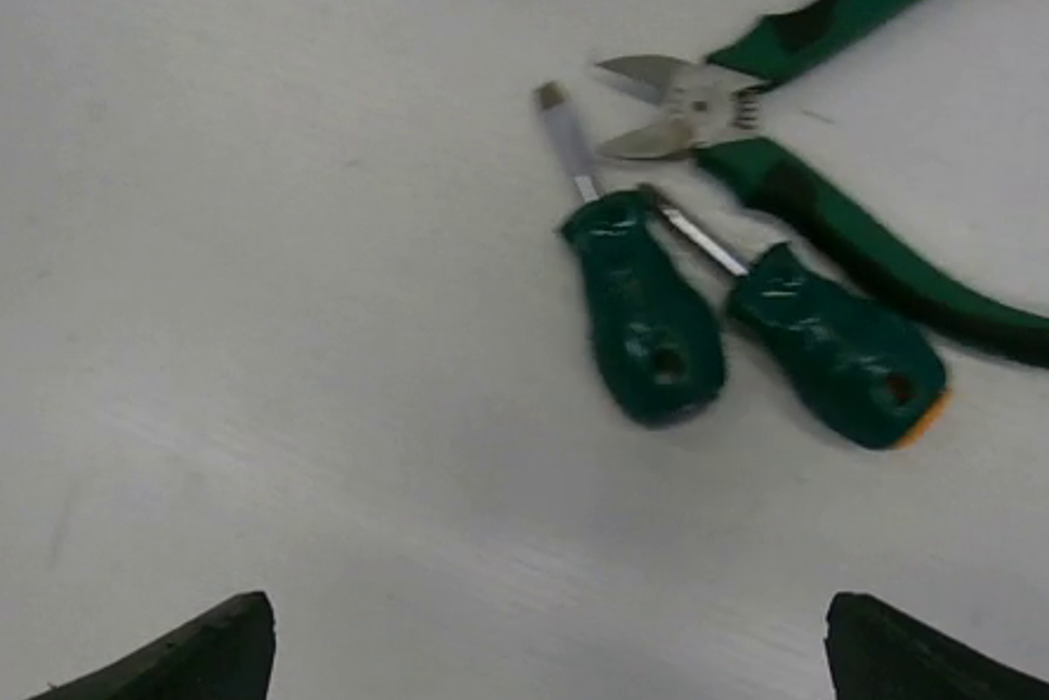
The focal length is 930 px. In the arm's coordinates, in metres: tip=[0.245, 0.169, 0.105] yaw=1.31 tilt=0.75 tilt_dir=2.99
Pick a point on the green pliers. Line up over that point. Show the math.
Green pliers: pixel (706, 121)
Where the gripper would land: (592, 516)
Offset right in the image: about 0.031 m
Offset up in the image: about 0.105 m
Image right, in the arm's axes = (cos(yaw), sin(yaw)) = (cos(1.31), sin(1.31)) = (0.258, 0.966)
Image up, in the arm's axes = (-sin(yaw), cos(yaw)) = (-0.966, 0.258)
Move = offset right * image right + offset up * image up = 0.031 * (0.258, 0.966) + 0.105 * (-0.966, 0.258) = (-0.093, 0.057) m
Goal = tip + move = (0.245, 0.169) + (-0.093, 0.057) = (0.152, 0.226) m
Distance to move = sqrt((-0.093)^2 + 0.057^2) = 0.109 m
Lined up already (within 0.02 m)? 0.109 >= 0.02, so no
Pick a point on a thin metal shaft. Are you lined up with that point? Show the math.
Thin metal shaft: pixel (559, 121)
Where the gripper would land: (592, 516)
Offset right in the image: about -0.008 m
Offset up in the image: about 0.109 m
Image right, in the arm's axes = (cos(yaw), sin(yaw)) = (cos(1.31), sin(1.31)) = (0.258, 0.966)
Image up, in the arm's axes = (-sin(yaw), cos(yaw)) = (-0.966, 0.258)
Move = offset right * image right + offset up * image up = -0.008 * (0.258, 0.966) + 0.109 * (-0.966, 0.258) = (-0.107, 0.020) m
Goal = tip + move = (0.245, 0.169) + (-0.107, 0.020) = (0.138, 0.189) m
Distance to move = sqrt((-0.107)^2 + 0.020^2) = 0.109 m
Lined up (within 0.02 m)? 0.109 >= 0.02, so no
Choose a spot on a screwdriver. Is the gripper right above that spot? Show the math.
Screwdriver: pixel (859, 364)
Where the gripper would land: (592, 516)
Offset right in the image: about 0.067 m
Offset up in the image: about 0.042 m
Image right, in the arm's axes = (cos(yaw), sin(yaw)) = (cos(1.31), sin(1.31)) = (0.258, 0.966)
Image up, in the arm's axes = (-sin(yaw), cos(yaw)) = (-0.966, 0.258)
Move = offset right * image right + offset up * image up = 0.067 * (0.258, 0.966) + 0.042 * (-0.966, 0.258) = (-0.023, 0.076) m
Goal = tip + move = (0.245, 0.169) + (-0.023, 0.076) = (0.222, 0.245) m
Distance to move = sqrt((-0.023)^2 + 0.076^2) = 0.079 m
Lined up (within 0.02 m)? 0.079 >= 0.02, so no
